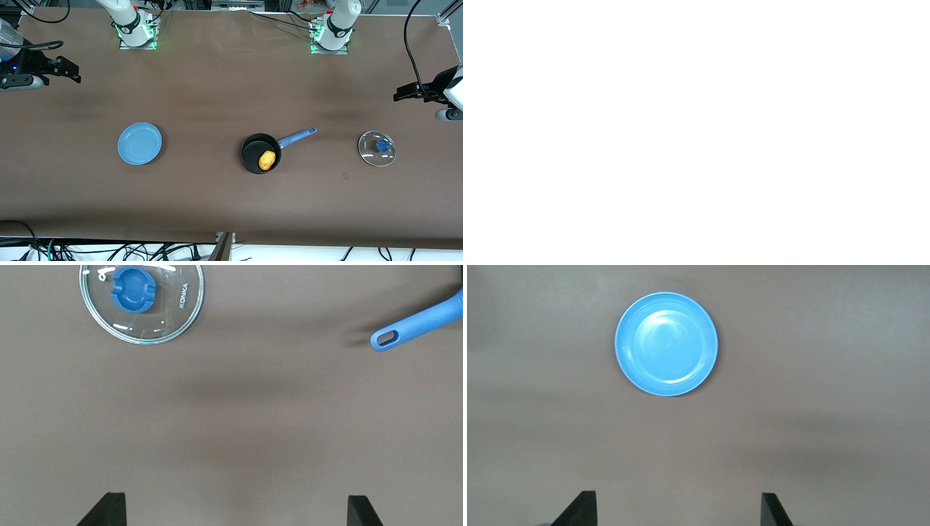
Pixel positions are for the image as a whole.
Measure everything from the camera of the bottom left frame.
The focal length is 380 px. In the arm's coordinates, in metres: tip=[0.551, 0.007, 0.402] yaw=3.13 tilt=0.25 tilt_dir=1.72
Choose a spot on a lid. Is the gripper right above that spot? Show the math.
Lid: at (142, 295)
Spot straight below the gripper: (243, 311)
Gap right in the picture ≈ -0.132 m
Gap up in the picture ≈ 0.033 m
Picture right, in the arm's axes = (cos(yaw), sin(yaw)) = (cos(3.13), sin(3.13)) = (-1.000, 0.012)
Picture up, in the arm's axes = (-sin(yaw), cos(yaw)) = (-0.012, -1.000)
Move = gap right × picture right + gap up × picture up = -0.132 × (-1.000, 0.012) + 0.033 × (-0.012, -1.000) = (0.132, -0.035) m
New position = tip + move = (0.551, 0.007) + (0.132, -0.035) = (0.683, -0.028) m
Distance to move = √(0.132² + (-0.035)²) = 0.137 m
Lined up (within 0.02 m)? 0.137 ≥ 0.02, so no
